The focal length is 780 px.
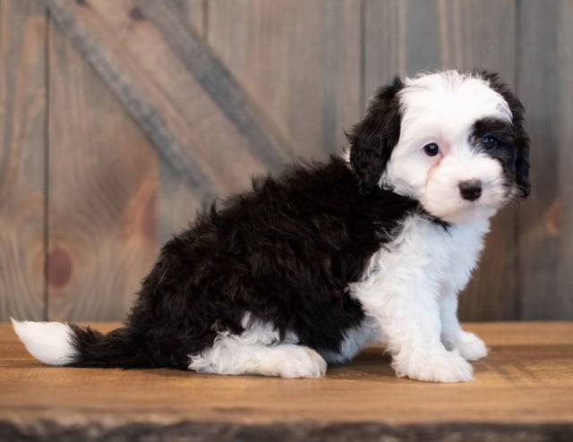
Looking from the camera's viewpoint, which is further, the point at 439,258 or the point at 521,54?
the point at 521,54

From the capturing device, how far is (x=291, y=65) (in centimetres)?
285

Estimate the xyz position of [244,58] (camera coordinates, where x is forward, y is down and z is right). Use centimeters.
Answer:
(284, -59, -15)

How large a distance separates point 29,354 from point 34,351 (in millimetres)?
221

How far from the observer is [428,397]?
166 cm

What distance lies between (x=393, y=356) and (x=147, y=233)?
48.7 inches

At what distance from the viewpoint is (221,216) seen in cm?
207

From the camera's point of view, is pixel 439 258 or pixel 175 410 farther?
pixel 439 258

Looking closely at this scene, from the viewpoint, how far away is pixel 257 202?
6.73 feet

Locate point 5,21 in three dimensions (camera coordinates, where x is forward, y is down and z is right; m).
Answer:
(2.79, -0.72, -1.00)

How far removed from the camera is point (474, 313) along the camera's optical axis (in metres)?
2.92

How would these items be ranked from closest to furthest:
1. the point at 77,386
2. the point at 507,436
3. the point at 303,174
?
the point at 507,436 < the point at 77,386 < the point at 303,174

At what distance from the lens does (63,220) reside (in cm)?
285

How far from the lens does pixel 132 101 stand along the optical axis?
2799mm

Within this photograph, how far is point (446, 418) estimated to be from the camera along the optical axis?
1.49 metres

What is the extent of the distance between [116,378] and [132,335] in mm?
180

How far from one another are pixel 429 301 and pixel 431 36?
50.1 inches

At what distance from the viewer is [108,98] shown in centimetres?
282

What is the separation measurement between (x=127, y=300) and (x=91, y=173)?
49cm

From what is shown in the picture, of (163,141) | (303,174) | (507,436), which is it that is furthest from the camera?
(163,141)

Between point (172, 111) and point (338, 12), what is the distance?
70 cm

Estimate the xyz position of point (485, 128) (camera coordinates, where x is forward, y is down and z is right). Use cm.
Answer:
(188, -22, 48)
